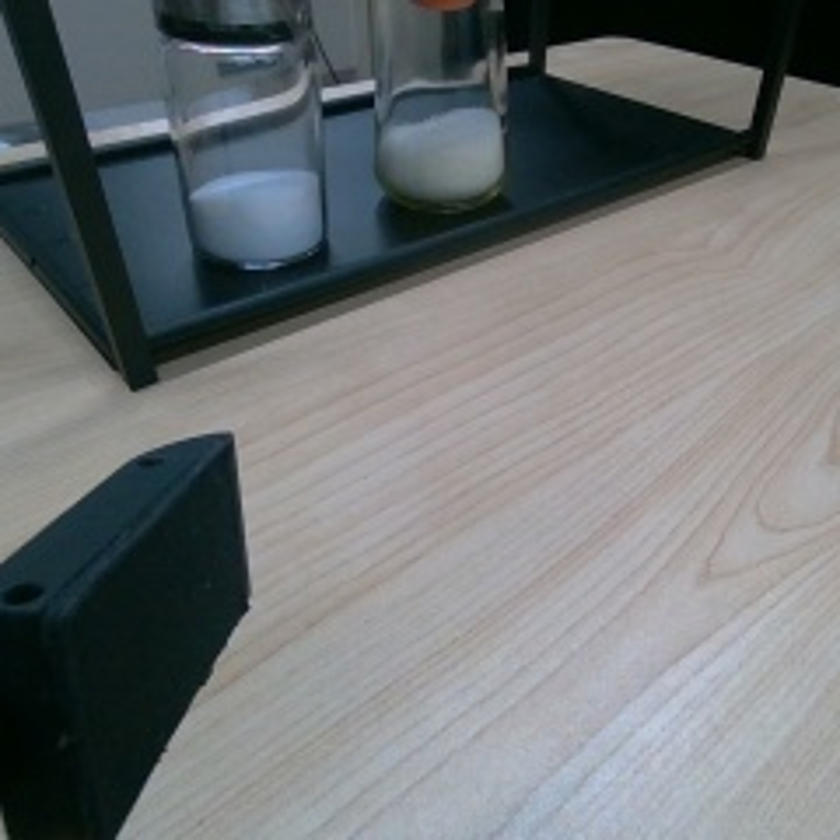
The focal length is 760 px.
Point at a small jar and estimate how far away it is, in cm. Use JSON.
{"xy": [236, 43], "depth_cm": 26.9}
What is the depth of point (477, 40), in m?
0.34
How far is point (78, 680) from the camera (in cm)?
6.2
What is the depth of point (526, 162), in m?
0.43
